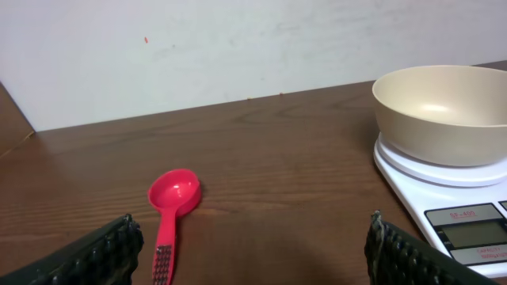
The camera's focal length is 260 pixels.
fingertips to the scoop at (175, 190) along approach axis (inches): 8.7
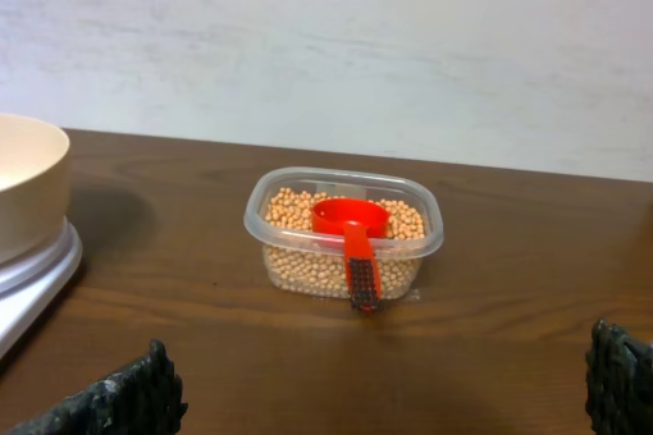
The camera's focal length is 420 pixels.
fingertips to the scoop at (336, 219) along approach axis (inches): 10.3
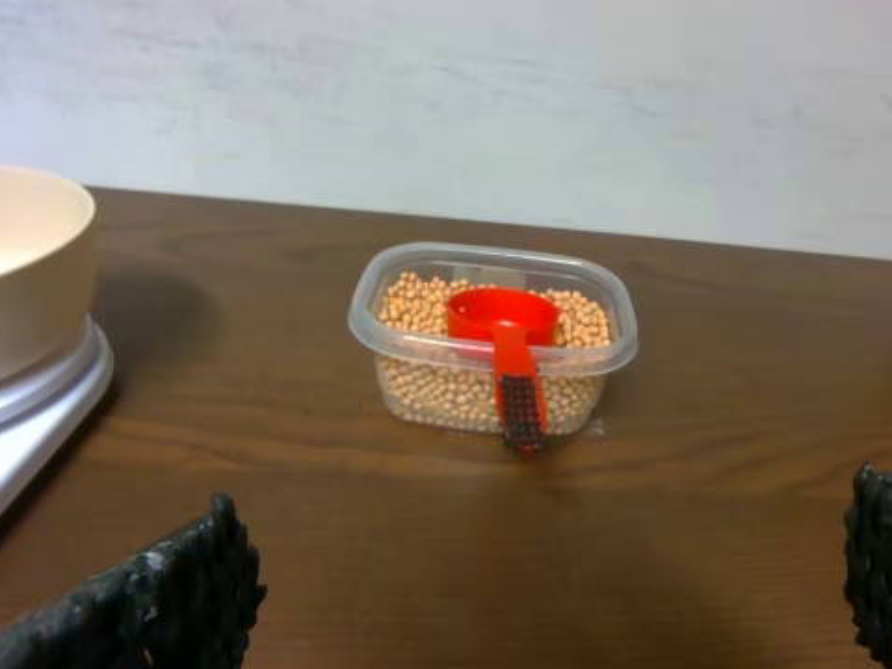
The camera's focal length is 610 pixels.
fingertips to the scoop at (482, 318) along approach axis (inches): 10.3
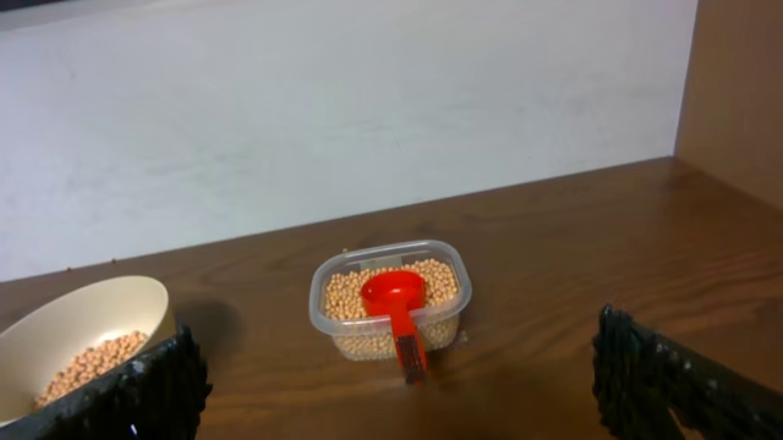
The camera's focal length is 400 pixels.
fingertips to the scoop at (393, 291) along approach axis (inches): 10.7
